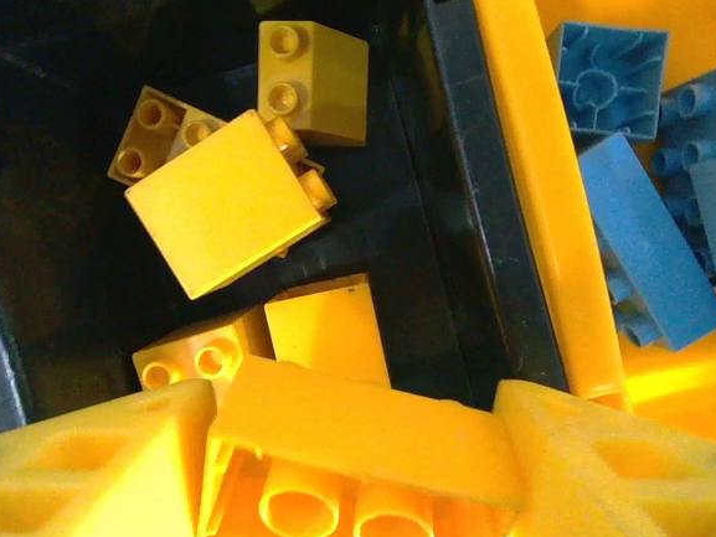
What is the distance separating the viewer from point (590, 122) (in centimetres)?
15.0

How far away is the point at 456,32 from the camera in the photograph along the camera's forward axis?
0.092 meters

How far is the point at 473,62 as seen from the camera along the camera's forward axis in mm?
92

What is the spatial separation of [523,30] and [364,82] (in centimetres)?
7.0

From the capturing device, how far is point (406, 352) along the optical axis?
0.570 ft

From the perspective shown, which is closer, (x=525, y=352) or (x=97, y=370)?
(x=525, y=352)

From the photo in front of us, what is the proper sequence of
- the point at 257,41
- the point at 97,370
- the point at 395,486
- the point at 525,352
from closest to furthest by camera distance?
1. the point at 395,486
2. the point at 525,352
3. the point at 97,370
4. the point at 257,41

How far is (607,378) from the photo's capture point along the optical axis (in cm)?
9.7

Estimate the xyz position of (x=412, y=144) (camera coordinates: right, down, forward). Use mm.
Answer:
(18, -40, 157)

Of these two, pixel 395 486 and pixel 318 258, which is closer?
pixel 395 486

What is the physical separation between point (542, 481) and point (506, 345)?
0.031 metres

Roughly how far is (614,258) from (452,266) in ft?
0.152

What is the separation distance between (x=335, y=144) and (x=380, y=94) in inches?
0.96

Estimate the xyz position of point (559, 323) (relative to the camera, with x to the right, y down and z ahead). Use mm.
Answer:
(40, 11, 96)

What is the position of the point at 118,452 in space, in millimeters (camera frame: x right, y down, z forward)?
(-33, 25, 66)

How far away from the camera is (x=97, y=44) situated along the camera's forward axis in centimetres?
12.5

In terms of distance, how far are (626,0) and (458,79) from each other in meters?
0.112

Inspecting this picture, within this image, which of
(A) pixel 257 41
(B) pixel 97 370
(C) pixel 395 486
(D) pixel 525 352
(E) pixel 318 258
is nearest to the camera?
(C) pixel 395 486

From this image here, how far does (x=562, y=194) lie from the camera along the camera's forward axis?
0.094 meters

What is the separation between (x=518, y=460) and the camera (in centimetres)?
8.2

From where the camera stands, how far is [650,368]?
0.171 meters

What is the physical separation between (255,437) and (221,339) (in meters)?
0.070
